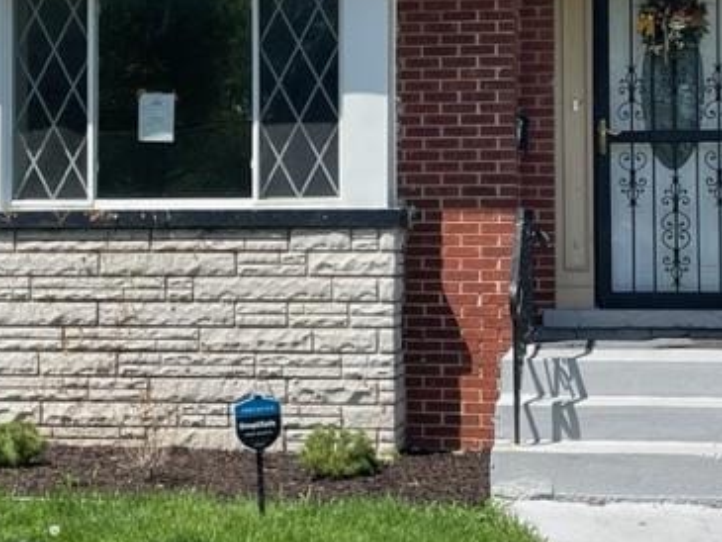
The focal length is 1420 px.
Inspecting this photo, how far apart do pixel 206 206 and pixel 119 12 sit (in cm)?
133

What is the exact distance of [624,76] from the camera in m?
9.01

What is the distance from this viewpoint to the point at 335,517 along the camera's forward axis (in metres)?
6.67

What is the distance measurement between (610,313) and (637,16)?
189 centimetres

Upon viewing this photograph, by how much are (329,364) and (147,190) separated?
1546mm

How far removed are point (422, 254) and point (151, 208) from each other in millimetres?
1662

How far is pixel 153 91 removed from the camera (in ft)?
28.2

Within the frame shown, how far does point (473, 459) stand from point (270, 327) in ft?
4.67

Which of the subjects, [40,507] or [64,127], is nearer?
[40,507]

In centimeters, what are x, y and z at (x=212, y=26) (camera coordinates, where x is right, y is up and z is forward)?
(-90, 148, 857)

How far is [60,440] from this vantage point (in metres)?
8.70

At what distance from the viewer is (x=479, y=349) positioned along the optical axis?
339 inches

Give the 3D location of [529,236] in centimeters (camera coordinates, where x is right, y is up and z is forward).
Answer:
(98, 20, 829)

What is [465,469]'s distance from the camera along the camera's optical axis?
8.05 metres

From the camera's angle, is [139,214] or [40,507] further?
[139,214]

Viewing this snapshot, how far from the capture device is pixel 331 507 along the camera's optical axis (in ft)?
22.7

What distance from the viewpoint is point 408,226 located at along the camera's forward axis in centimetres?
851

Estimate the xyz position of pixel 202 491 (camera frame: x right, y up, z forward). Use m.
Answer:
(-0.82, -1.15, 7.46)

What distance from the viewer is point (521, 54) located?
29.2 feet

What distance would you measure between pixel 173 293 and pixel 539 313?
7.55 ft

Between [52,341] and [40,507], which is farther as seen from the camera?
[52,341]
